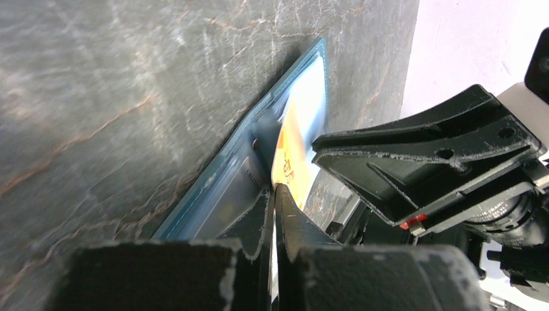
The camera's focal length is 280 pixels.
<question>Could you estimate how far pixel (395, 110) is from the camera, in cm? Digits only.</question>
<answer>52.7</answer>
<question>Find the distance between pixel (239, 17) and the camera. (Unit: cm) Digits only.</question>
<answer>12.0</answer>
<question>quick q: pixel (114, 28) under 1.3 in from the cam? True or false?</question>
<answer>false</answer>
